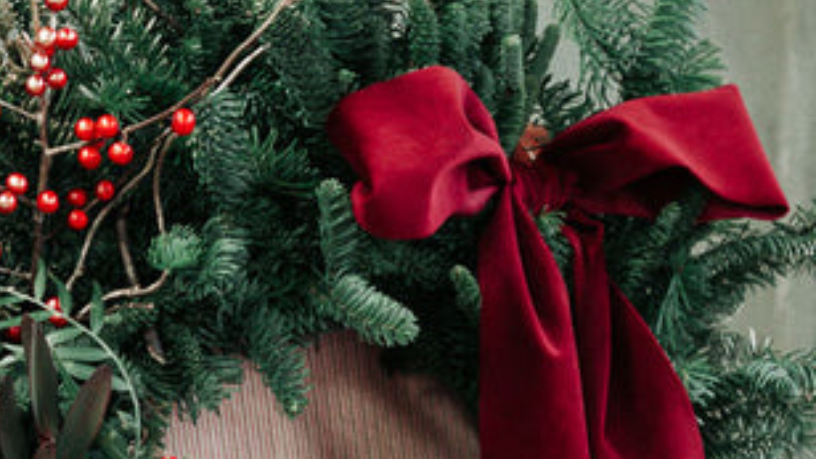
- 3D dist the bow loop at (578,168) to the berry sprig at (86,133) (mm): 276
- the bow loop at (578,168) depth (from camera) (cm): 107
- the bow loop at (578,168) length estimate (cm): 23
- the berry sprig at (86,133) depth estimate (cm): 96
